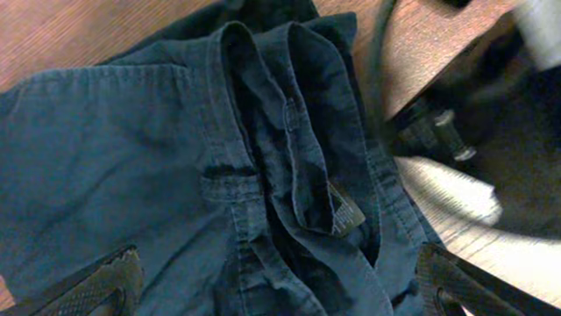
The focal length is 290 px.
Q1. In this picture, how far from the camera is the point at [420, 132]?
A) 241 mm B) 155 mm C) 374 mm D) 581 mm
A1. B

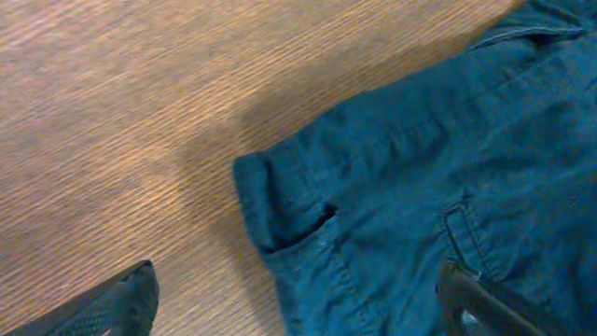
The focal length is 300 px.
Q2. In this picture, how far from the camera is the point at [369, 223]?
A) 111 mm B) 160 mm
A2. B

